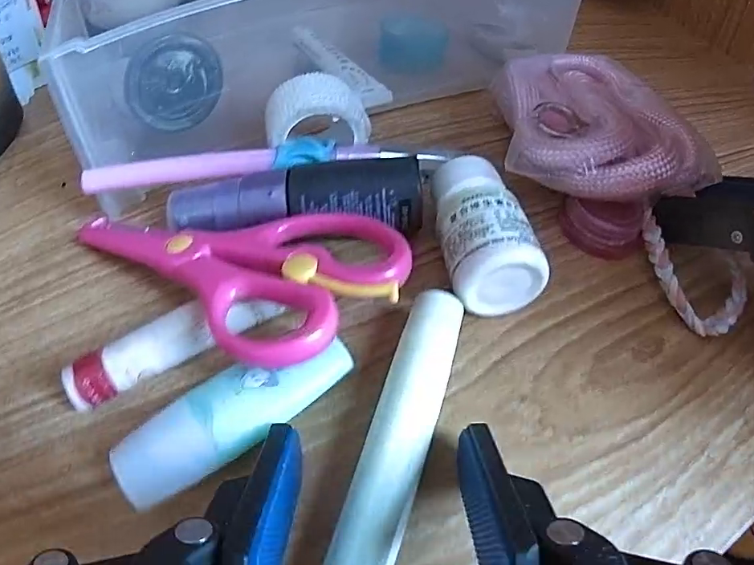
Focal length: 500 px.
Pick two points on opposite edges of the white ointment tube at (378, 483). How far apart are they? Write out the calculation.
True span ≈ 1.5 cm
Edges: (353, 475), (413, 495)
Span in pixels = √((413 - 353)² + (495 - 475)²) = 63 px
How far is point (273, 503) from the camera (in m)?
0.086
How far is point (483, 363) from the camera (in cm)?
14.6
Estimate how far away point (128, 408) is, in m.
0.133
